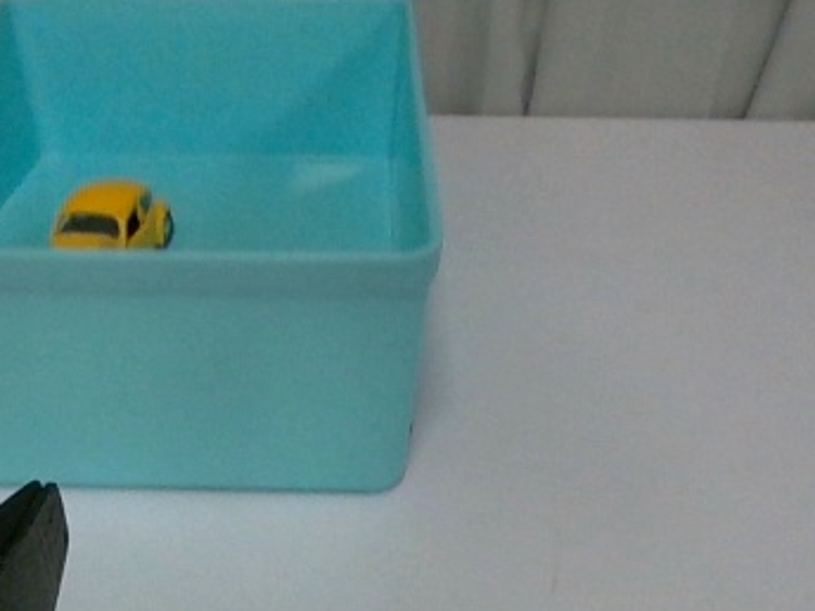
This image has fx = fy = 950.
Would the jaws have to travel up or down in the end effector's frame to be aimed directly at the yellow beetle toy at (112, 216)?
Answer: down
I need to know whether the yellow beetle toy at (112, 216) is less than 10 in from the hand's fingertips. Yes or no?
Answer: no
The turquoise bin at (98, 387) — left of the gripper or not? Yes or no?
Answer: yes
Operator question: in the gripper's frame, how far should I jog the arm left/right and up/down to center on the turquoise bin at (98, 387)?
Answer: 9.3 cm to the left and 12.2 cm down
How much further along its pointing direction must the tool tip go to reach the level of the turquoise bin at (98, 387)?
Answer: approx. 18.7 cm
